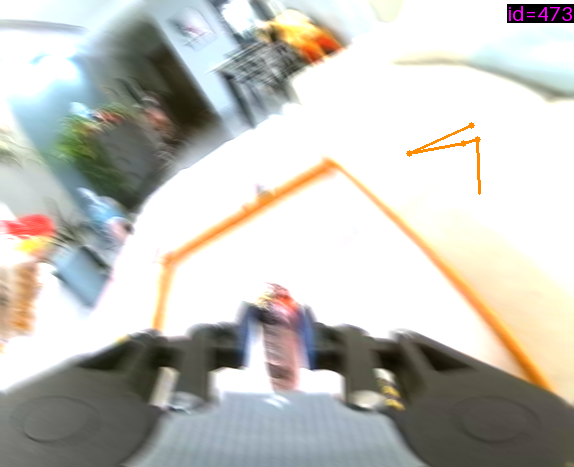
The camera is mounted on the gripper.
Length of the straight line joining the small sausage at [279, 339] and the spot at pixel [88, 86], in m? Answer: Somewhere around 4.634 m.
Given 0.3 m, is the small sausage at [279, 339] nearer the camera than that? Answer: yes
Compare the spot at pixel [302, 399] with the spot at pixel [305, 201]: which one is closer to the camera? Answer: The spot at pixel [302, 399] is closer to the camera.
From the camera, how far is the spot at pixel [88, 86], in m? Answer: 3.314 m from the camera.
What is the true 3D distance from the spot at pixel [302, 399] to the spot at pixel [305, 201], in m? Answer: It's about 0.275 m.
